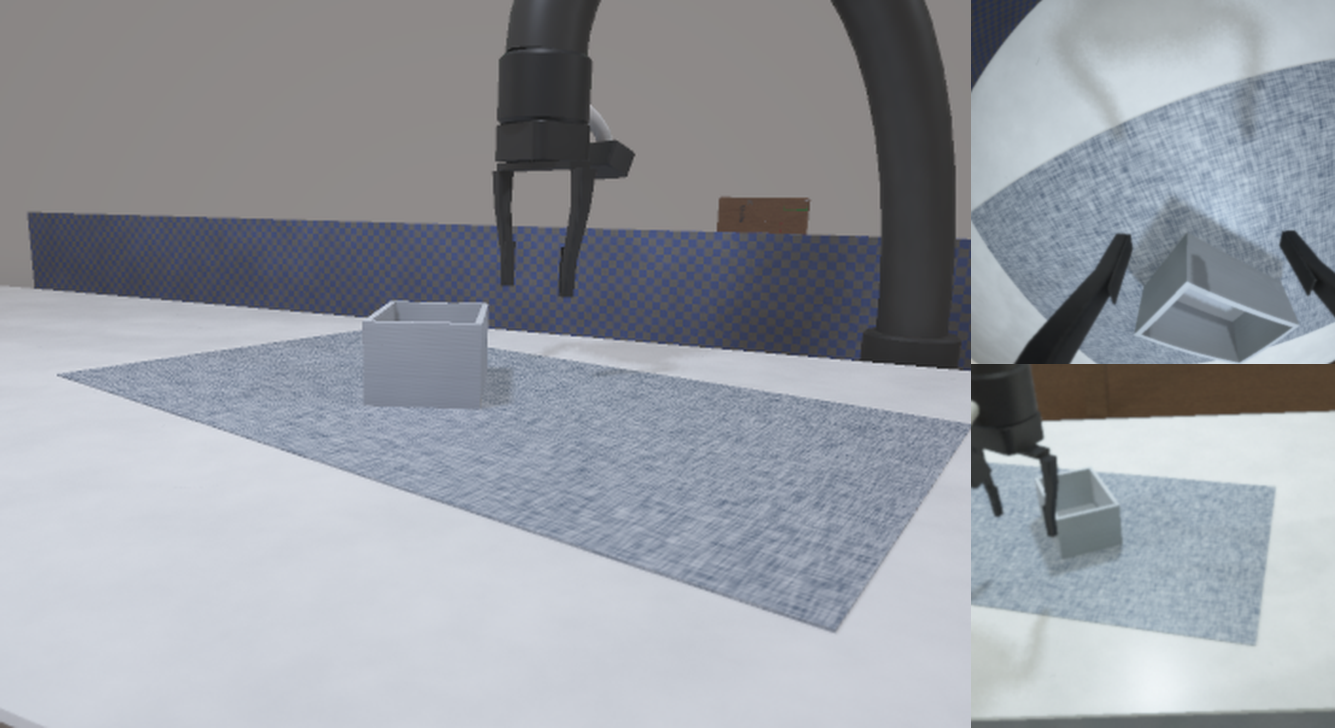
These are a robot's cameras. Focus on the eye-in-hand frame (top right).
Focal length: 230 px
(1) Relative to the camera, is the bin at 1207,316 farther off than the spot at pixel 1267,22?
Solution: Yep
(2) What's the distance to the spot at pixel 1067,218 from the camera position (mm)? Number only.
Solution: 203
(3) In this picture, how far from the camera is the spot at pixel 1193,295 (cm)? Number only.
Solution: 21.2
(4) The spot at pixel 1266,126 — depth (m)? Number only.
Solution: 0.150
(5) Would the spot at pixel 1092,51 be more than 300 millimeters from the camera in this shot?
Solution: Nope
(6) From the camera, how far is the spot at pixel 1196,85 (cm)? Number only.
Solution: 15.0
